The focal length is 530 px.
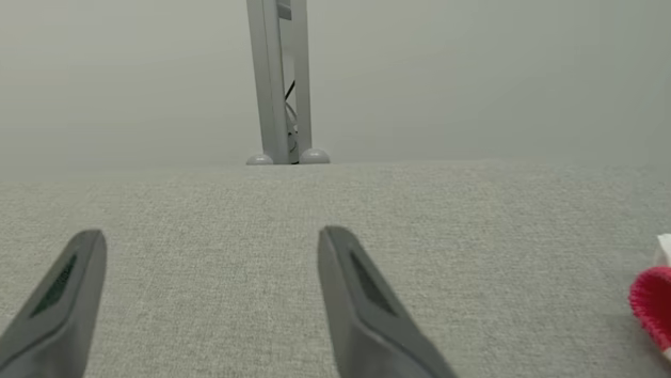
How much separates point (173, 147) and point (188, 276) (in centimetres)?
45.1

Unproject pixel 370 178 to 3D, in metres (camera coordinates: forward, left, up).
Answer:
(0.376, -0.022, 0.007)

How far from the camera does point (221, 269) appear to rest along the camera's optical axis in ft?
0.879

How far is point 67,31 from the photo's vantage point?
59.8 centimetres

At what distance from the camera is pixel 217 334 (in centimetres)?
22.6

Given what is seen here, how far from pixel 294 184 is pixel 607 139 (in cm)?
46.8

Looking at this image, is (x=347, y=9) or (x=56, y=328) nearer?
(x=56, y=328)

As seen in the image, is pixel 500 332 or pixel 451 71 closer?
pixel 500 332

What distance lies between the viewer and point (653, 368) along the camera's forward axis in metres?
0.221

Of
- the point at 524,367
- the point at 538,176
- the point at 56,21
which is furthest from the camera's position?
the point at 56,21

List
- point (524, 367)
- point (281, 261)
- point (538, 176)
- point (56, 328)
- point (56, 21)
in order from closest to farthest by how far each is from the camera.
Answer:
point (56, 328), point (524, 367), point (281, 261), point (538, 176), point (56, 21)

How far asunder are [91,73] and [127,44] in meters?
0.065

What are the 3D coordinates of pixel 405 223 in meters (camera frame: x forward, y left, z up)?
(0.313, -0.038, -0.020)

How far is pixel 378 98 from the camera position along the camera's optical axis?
2.193 ft

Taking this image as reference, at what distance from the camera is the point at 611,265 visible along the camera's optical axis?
27.9 cm

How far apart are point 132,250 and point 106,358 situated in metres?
0.084

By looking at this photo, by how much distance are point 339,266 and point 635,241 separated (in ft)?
0.819

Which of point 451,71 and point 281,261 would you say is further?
point 451,71

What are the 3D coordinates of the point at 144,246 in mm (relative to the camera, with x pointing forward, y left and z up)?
(287, 109, -33)

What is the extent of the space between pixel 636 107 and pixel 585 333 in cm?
51.5

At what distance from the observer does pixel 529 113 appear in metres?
0.678

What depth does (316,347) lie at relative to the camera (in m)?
0.222

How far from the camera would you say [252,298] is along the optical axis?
248 mm
